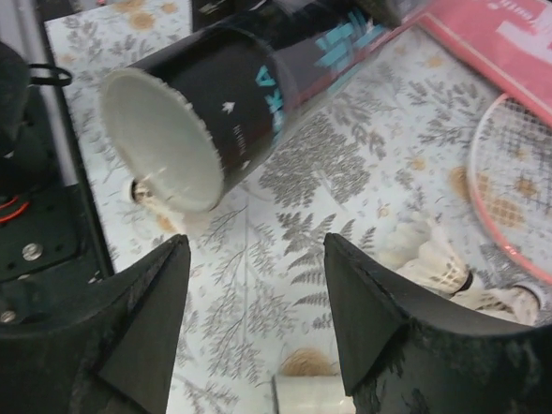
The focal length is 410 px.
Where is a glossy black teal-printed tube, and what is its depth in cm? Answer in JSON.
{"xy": [216, 97], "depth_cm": 15.3}
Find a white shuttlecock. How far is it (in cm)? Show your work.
Pixel: (512, 305)
Edge pixels: (466, 290), (539, 310)
Size in pixels = sqrt((539 - 466)^2 + (310 - 290)^2) = 76 px
Real size ≈ 5.6 cm
Distance = focal length * real size / size in pixels = 410 * 5.6 / 76 = 30.2 cm
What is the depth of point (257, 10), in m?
0.191
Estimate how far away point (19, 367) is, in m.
0.049
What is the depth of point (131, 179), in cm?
38.4
